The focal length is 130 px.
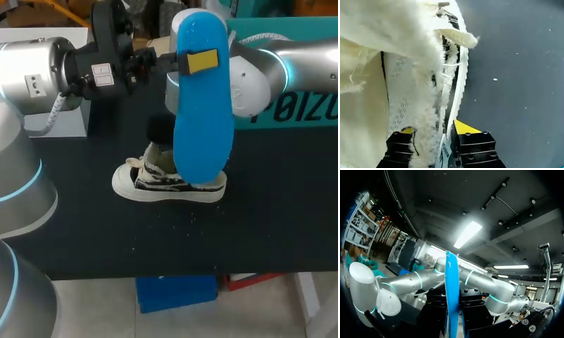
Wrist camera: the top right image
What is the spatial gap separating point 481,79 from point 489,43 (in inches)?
1.62

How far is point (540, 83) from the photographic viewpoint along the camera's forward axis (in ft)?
0.442

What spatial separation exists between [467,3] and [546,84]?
0.473ft

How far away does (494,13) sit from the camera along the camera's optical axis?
0.440 feet

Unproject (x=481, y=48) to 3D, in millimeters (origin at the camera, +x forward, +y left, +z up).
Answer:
(134, -33, 38)

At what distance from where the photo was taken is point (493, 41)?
0.134m

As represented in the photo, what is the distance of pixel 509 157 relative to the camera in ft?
0.441

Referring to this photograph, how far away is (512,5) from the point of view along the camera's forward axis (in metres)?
0.135

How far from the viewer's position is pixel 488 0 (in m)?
0.134

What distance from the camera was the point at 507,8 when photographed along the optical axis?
0.134 m

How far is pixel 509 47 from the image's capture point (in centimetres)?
13.4

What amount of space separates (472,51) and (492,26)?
0.134 ft

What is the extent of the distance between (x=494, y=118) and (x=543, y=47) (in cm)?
11.6

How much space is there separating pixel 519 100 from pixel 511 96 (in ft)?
0.044

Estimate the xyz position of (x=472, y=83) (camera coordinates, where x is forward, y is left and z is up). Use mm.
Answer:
(134, -22, 1)

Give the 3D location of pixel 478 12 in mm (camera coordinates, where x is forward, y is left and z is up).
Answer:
(134, -33, 85)

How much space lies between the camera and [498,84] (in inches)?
5.29

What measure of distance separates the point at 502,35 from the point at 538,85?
78 millimetres
